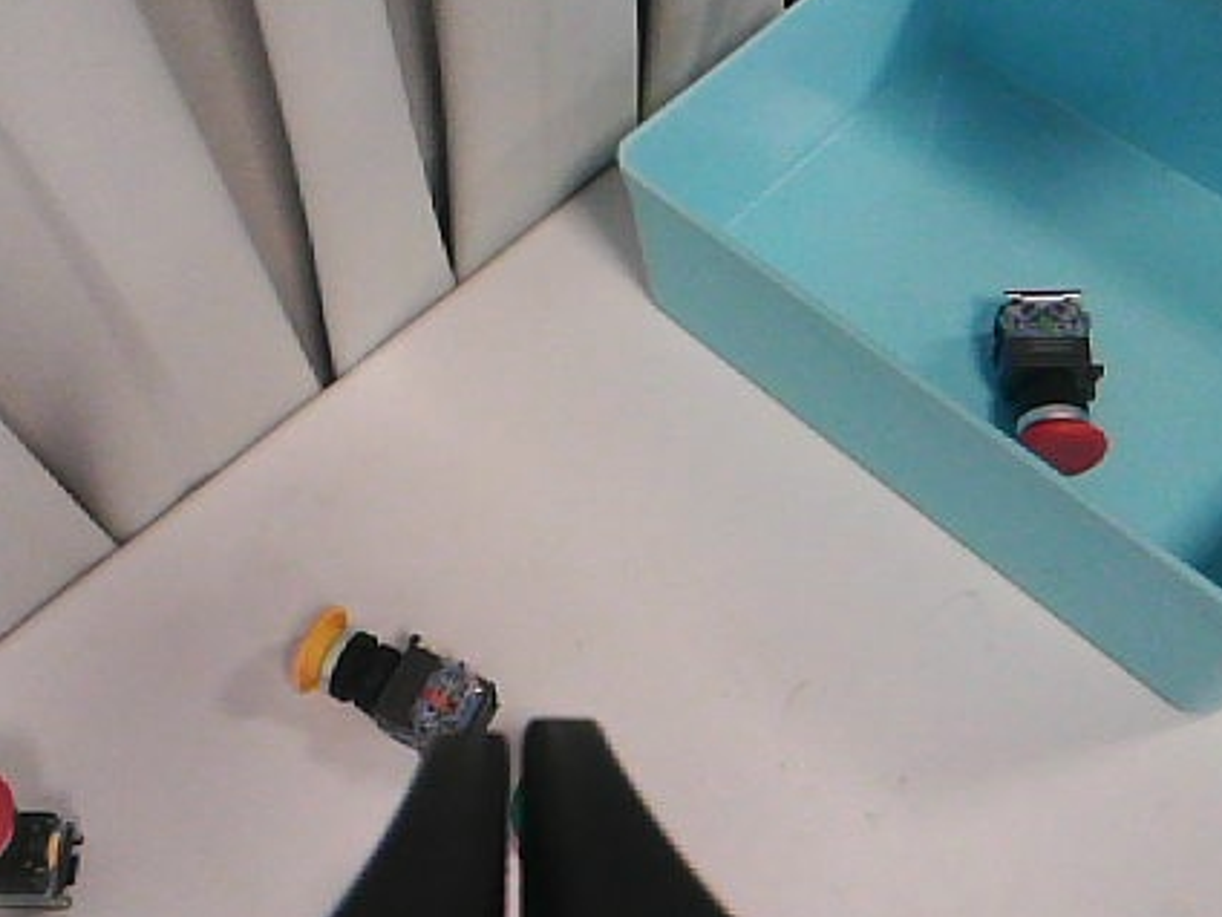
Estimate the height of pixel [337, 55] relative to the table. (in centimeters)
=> 20.2
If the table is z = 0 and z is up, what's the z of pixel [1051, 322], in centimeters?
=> 3.9
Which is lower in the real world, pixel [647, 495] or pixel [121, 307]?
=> pixel [647, 495]
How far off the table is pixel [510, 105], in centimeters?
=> 10.5
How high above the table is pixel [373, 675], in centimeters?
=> 2.7
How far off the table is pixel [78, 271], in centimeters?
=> 17.9
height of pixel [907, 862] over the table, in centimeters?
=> 0.0
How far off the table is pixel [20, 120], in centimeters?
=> 25.4
